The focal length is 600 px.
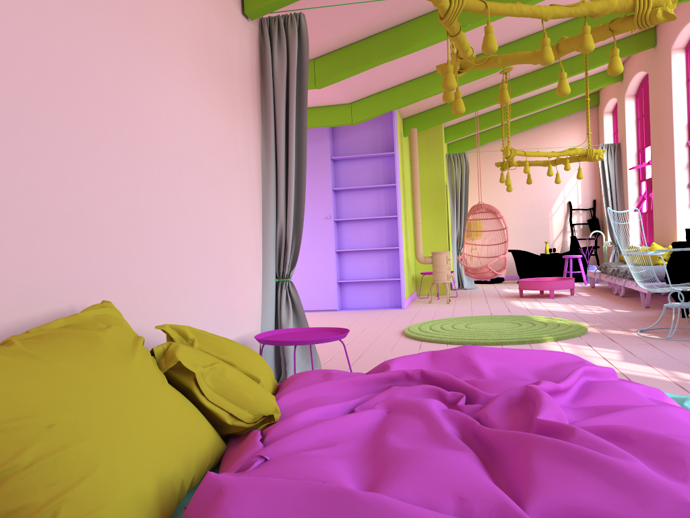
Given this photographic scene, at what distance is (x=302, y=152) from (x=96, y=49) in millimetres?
2142

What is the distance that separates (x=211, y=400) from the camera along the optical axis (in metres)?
2.09

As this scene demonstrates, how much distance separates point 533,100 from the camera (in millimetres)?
11537

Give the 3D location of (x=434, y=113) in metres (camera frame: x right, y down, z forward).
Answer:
(1.48, -2.53, 9.94)

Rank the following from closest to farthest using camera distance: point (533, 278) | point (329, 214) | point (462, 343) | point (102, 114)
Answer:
point (102, 114) → point (462, 343) → point (329, 214) → point (533, 278)

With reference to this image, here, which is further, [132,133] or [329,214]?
[329,214]

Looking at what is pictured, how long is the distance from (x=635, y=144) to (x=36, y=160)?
1132cm

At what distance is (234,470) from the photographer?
1.76 meters

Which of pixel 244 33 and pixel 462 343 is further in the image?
pixel 462 343

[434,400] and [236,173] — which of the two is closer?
[434,400]

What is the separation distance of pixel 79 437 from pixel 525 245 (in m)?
13.3

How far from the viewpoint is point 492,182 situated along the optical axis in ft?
45.5

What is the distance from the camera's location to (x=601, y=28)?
4084 mm

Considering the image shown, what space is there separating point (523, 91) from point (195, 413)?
9.01 m

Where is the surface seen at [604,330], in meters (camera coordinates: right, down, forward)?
(2.64, 0.65, 6.08)

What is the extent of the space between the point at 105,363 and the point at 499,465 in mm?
1152

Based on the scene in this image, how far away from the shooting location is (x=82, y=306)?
2343mm

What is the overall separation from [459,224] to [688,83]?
4.80 metres

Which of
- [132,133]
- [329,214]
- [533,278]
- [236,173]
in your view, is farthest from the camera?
[533,278]

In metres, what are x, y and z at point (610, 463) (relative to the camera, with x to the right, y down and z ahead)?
(0.64, 0.48, 1.44)

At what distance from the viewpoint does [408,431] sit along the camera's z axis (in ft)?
6.16

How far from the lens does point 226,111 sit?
3.87m

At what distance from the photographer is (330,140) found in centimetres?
913
